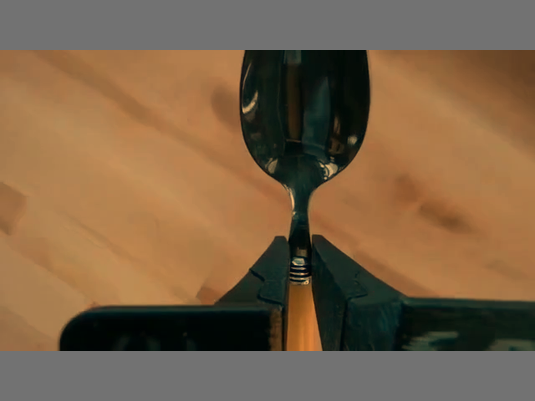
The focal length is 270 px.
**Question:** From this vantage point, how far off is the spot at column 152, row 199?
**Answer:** 0.172 m

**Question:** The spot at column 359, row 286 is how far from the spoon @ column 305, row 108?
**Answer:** 0.053 m

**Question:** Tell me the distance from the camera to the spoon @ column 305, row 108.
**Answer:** 0.082 m

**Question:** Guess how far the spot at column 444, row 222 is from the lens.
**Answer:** 0.154 m

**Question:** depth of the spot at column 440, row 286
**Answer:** 0.160 m

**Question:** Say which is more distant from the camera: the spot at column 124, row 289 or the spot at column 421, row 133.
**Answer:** The spot at column 124, row 289

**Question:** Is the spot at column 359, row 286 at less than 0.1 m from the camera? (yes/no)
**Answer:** Yes

